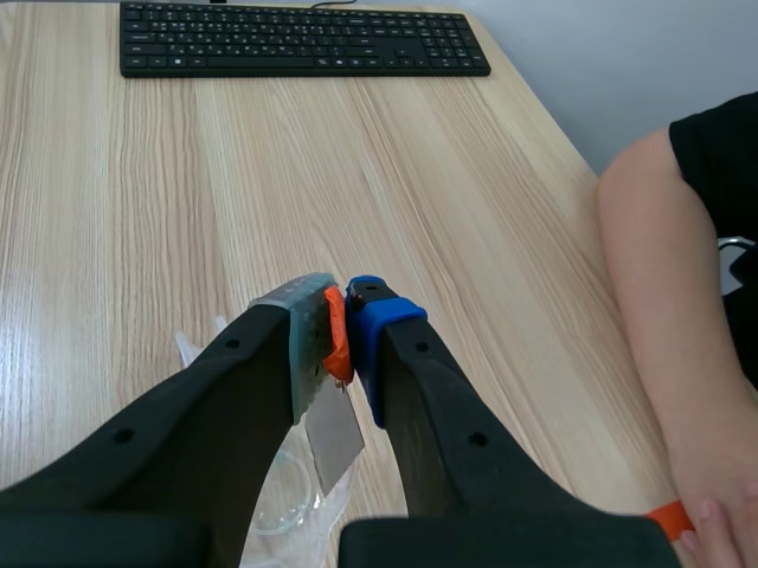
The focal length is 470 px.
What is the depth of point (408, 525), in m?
0.04
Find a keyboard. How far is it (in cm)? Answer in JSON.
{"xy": [169, 40], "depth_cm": 48.1}
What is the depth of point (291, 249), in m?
0.38
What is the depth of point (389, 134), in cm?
47.9
